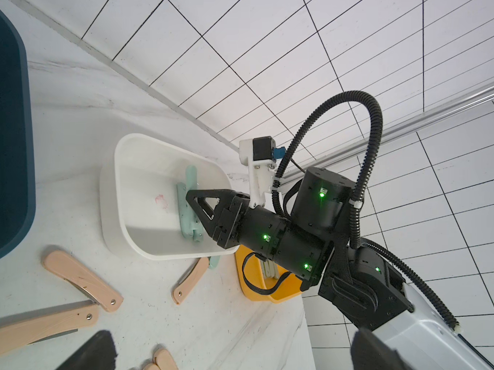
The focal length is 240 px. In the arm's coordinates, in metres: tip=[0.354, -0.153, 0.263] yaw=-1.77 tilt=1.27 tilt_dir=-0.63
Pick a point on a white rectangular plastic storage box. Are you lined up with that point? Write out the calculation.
White rectangular plastic storage box: at (143, 173)
Spot straight below the gripper: (7, 360)
Offset right in the picture ~ 0.080 m
Offset up in the picture ~ 0.246 m
Picture right, in the arm's axes = (cos(yaw), sin(yaw)) = (cos(-1.77), sin(-1.77)) = (-0.198, -0.980)
Picture up, in the arm's axes = (-sin(yaw), cos(yaw)) = (0.980, -0.198)
Move = offset right * picture right + offset up * picture up = 0.080 * (-0.198, -0.980) + 0.246 * (0.980, -0.198) = (0.225, -0.127) m
Goal = tip + move = (0.354, -0.153) + (0.225, -0.127) = (0.579, -0.280) m
Length of the move = sqrt(0.225**2 + (-0.127)**2) = 0.258 m
Lined up (within 0.02 m)? 0.258 >= 0.02, so no
